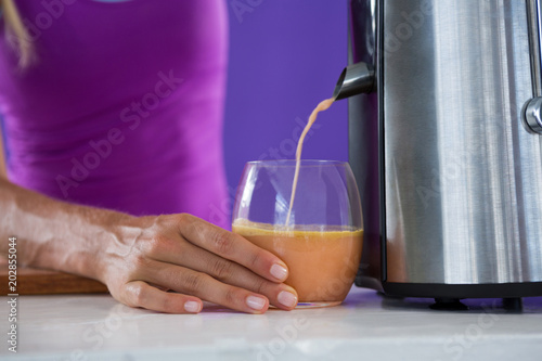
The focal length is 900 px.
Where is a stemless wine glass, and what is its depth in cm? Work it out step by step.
Location: (307, 224)
Edges: (265, 160), (347, 293)
Span in the image = sqrt((347 - 265)^2 + (293 - 160)^2) = 156 px
Real span: about 10.8 cm
Distance from the camera = focal length * real span / span in the image = 900 * 10.8 / 156 = 62.3 cm
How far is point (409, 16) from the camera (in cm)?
63.6
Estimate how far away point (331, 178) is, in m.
0.624
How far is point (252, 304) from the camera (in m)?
0.607
